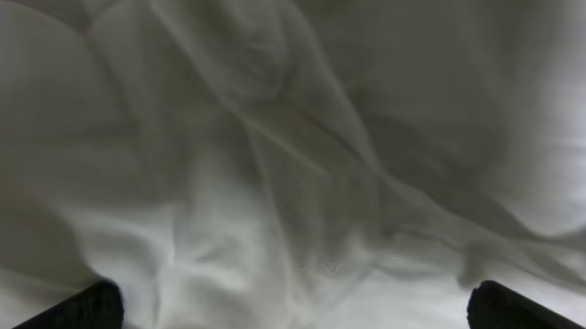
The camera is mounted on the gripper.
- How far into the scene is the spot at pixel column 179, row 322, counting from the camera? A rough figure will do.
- Approximately 9 cm.
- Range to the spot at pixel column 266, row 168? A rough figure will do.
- Approximately 8 cm.
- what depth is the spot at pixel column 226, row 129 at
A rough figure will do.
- Approximately 8 cm.
